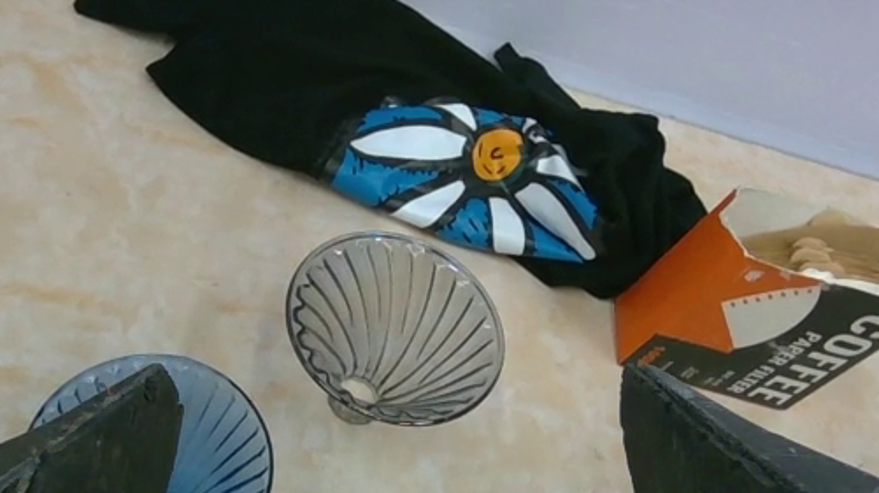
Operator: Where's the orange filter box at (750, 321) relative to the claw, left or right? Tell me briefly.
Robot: Right, judging by the image.
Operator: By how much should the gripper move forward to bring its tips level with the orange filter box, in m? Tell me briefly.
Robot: Close to 0.196m.
